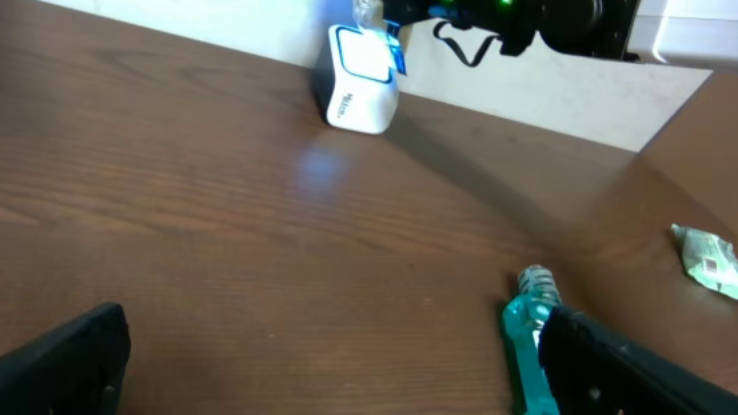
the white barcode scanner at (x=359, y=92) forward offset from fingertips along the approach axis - 17 in
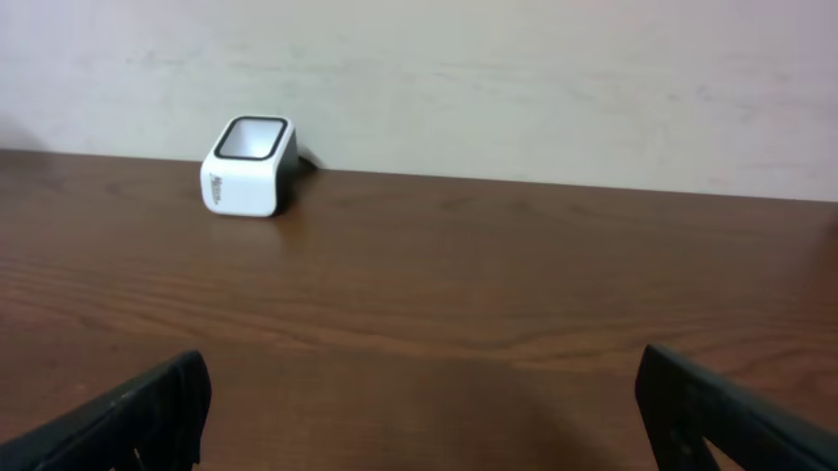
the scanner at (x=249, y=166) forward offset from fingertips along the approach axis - 15 in
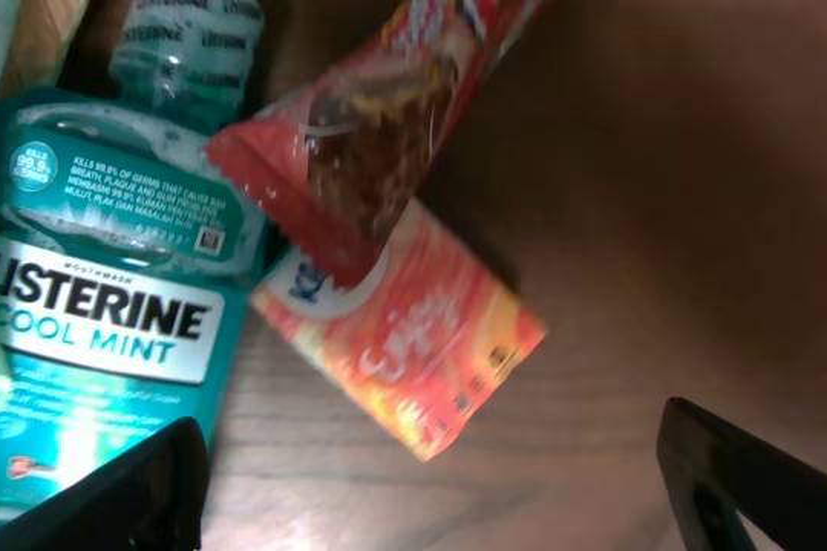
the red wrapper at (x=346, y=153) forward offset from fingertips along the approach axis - 2 in
